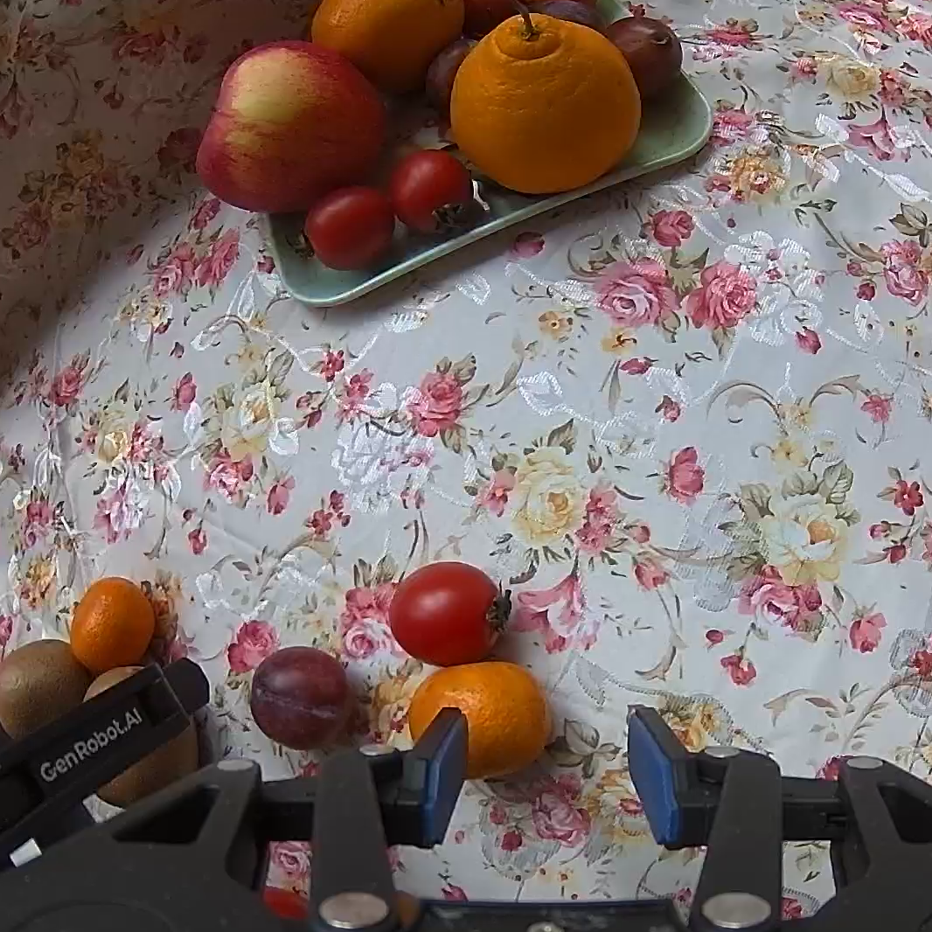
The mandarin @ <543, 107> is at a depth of 168 mm.
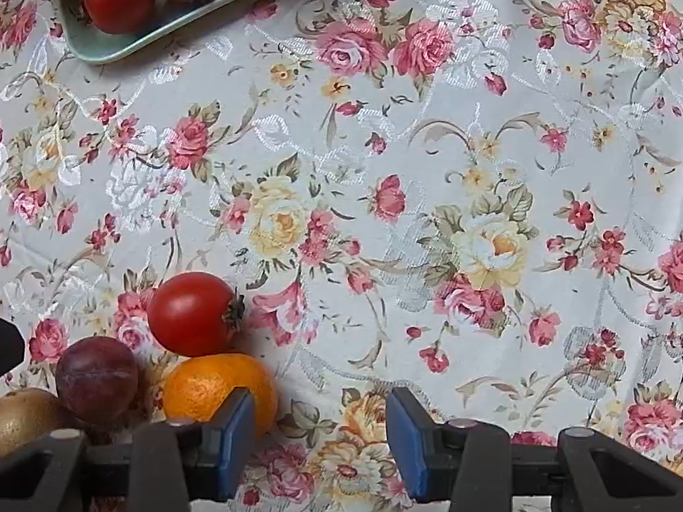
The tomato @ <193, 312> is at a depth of 185 mm.
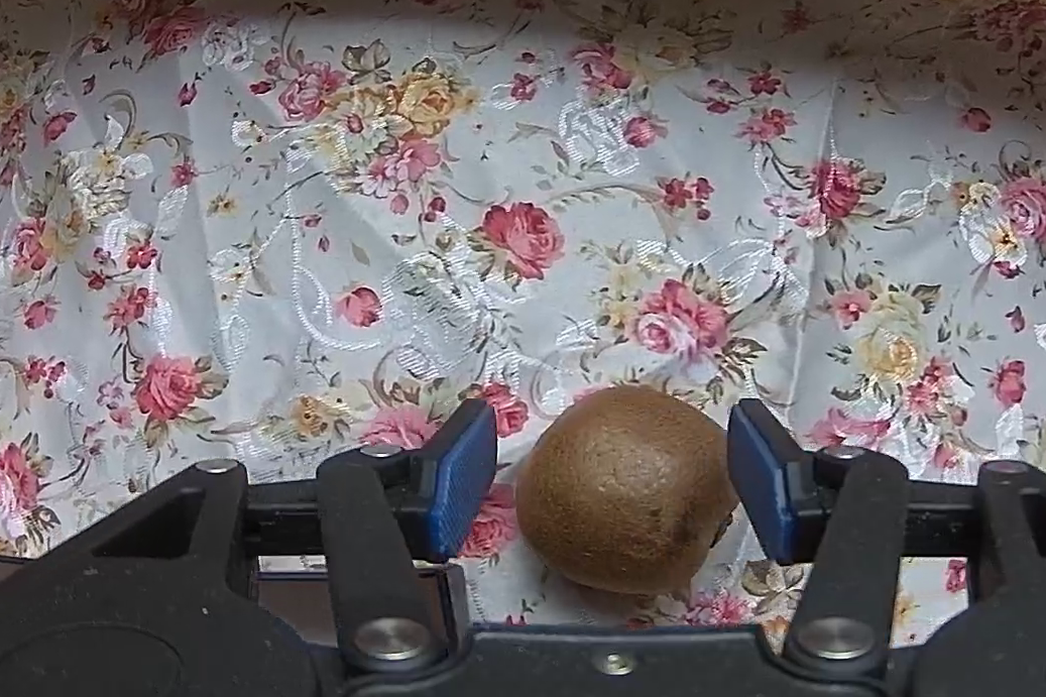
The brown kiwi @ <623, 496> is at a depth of 162 mm.
